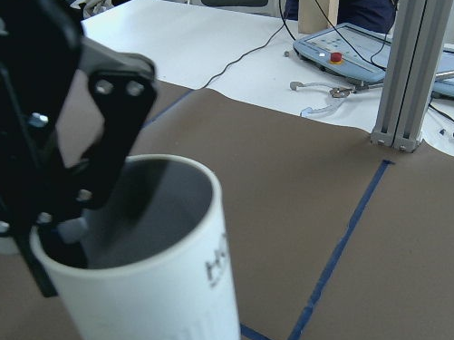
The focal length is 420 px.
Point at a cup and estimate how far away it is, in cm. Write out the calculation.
Location: (162, 306)
Edge pixels: (57, 289), (230, 266)
Span in the image = sqrt((230 - 57)^2 + (289 - 266)^2) = 175 px
True span ≈ 8.2 cm
Distance = focal length * true span / span in the image = 420 * 8.2 / 175 = 19.7 cm
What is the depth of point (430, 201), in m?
0.55
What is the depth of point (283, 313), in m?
0.44
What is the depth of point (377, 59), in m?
1.04
